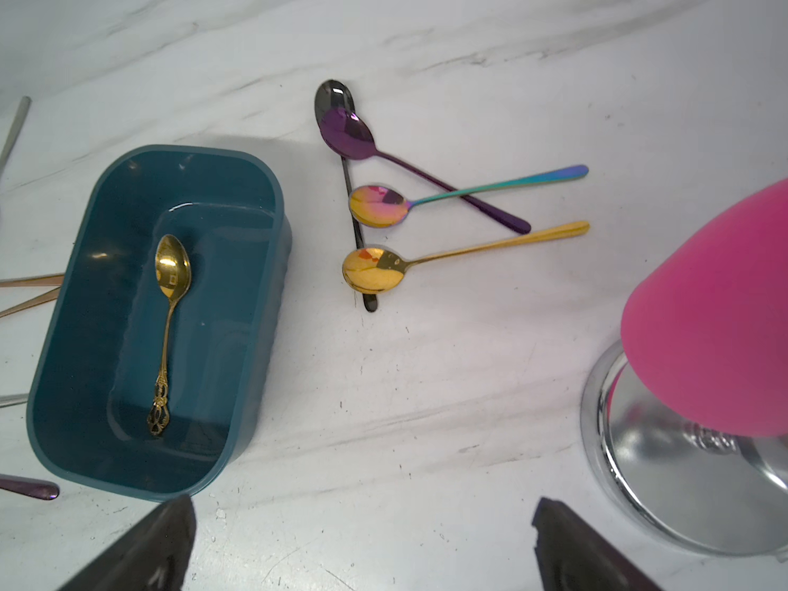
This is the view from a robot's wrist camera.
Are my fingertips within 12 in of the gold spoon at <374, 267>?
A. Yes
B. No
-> A
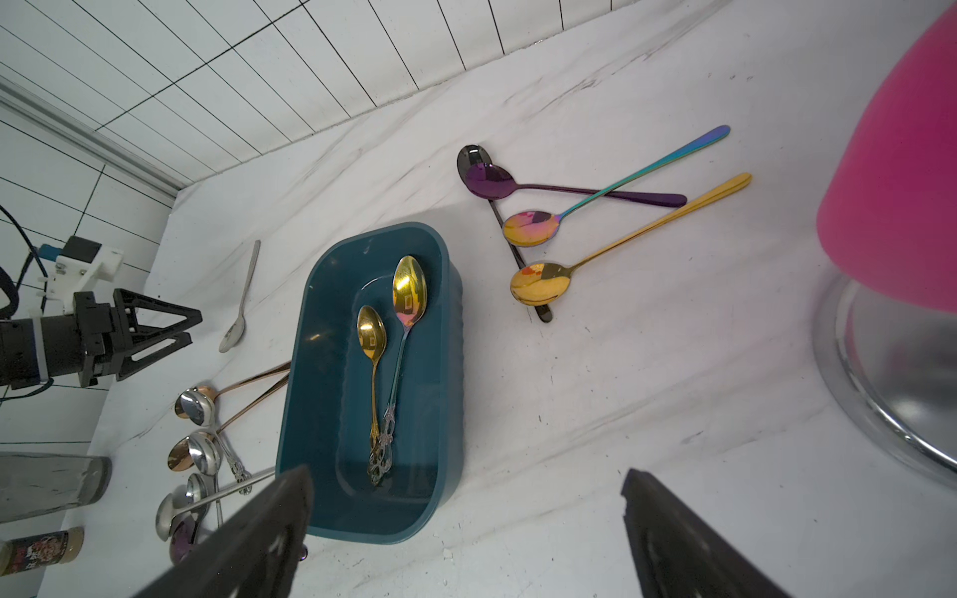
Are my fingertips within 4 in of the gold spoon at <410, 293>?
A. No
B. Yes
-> A
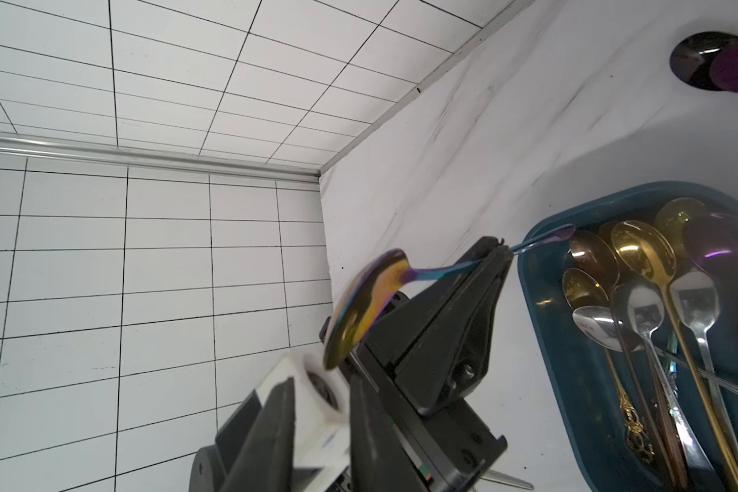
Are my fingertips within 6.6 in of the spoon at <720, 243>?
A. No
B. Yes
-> A
